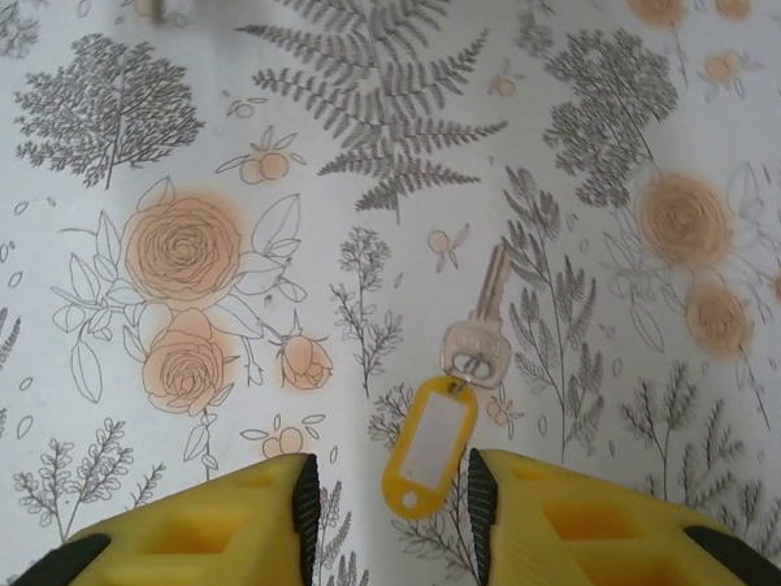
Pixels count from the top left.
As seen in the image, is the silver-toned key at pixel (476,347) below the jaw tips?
No.
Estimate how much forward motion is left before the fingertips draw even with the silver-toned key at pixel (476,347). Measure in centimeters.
8.5 centimeters.
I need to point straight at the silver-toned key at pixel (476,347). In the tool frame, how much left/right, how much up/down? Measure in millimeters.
Right: 31 millimeters, down: 26 millimeters.
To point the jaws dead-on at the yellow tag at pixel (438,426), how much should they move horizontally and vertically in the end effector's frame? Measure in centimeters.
Right: 1.7 centimeters, down: 4.7 centimeters.
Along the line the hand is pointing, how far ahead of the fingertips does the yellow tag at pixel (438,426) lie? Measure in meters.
0.068 meters.
